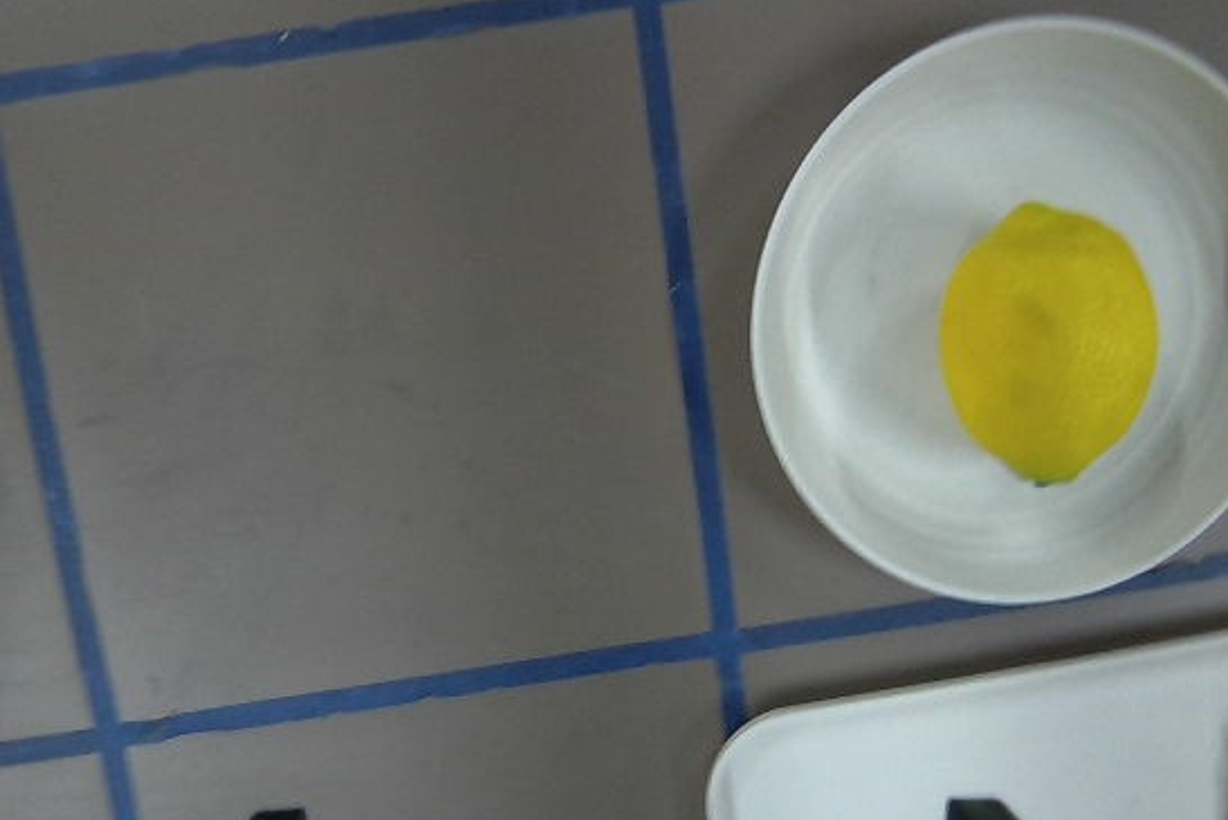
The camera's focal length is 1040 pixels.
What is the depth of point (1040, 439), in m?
0.334
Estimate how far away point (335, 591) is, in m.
0.394
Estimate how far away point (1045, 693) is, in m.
0.405
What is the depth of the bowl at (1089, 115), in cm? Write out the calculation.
Actual size ~ 20.2 cm
Edge pixels: (1004, 21), (1004, 603)
Apparent size = 603 - 21 = 582 px
Depth = focal length * actual size / apparent size = 1040 * 20.2 / 582 = 36.1 cm
